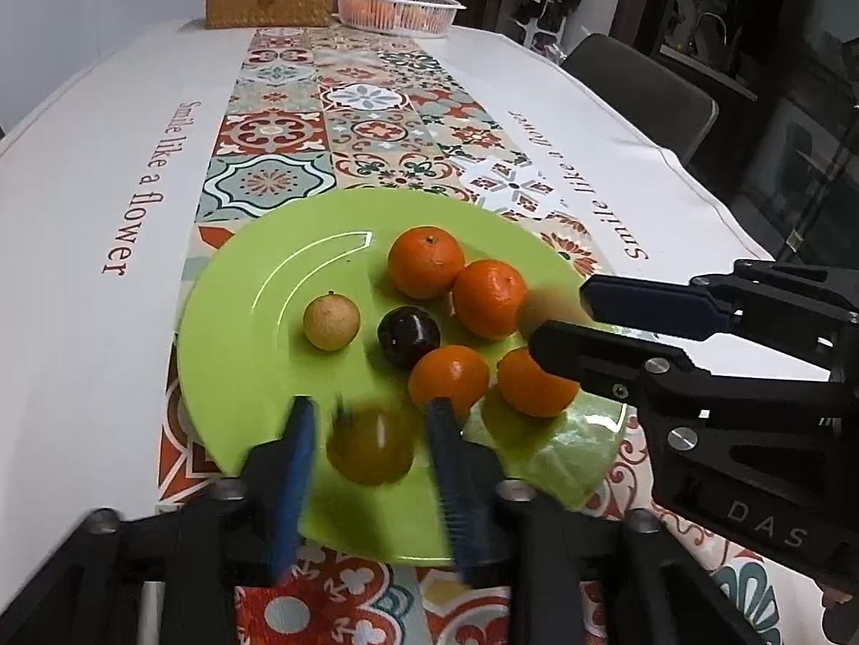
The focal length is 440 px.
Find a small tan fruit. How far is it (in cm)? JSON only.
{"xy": [332, 322], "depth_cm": 19.0}
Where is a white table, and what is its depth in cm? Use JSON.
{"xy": [22, 278], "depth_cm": 21.8}
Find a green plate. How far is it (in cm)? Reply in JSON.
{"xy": [263, 270], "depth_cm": 22.2}
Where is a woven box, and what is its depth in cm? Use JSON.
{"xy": [267, 2], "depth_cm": 68.2}
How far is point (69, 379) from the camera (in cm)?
17.8
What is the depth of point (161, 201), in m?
0.284
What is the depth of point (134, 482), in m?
0.151
